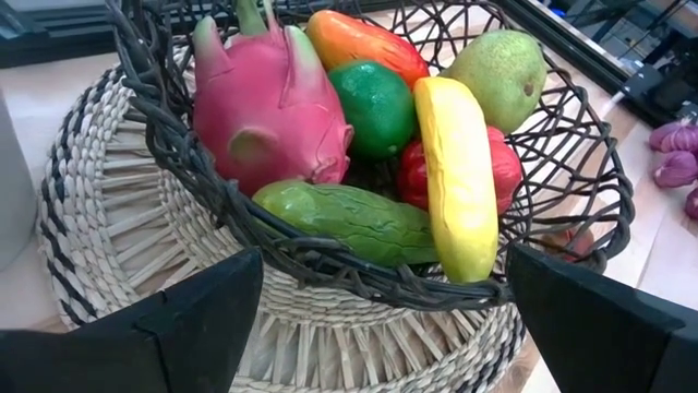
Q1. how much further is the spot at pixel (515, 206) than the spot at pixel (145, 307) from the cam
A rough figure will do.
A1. 264 mm

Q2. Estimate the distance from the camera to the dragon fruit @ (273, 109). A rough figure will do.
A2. 177 mm

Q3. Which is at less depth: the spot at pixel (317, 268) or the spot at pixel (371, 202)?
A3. the spot at pixel (317, 268)

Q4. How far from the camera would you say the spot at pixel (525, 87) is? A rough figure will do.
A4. 275 mm

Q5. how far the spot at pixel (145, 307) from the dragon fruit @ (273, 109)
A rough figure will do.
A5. 128 mm

